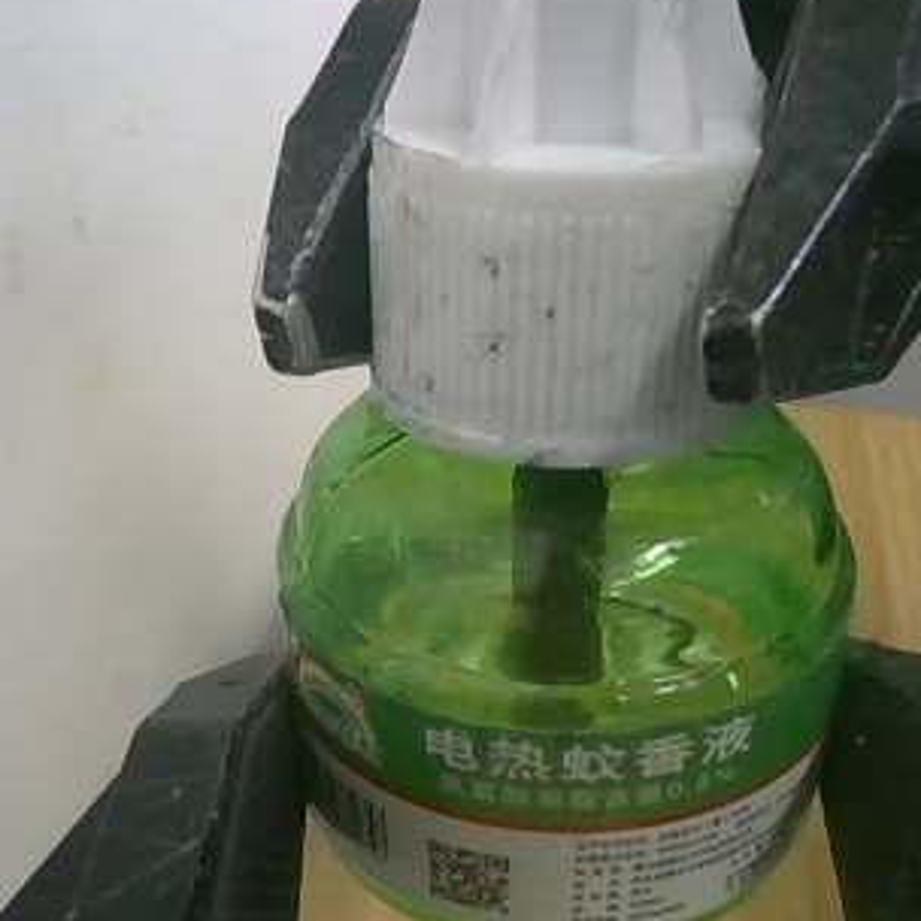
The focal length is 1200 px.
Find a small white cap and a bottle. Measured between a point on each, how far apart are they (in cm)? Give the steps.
Small white cap: at (565, 146), depth ≈ 6.6 cm
Bottle: at (565, 571), depth ≈ 7.1 cm
Offset in the image plane ≈ 2.3 cm
Depth offset = 7.1 − 6.6 = 0.5 cm
Distance = √(offset in the image plane² + depth offset²) = √(2.3² + 0.5²) = 2.4 cm
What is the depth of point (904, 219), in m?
0.072
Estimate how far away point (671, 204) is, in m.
0.067
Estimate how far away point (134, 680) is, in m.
0.320
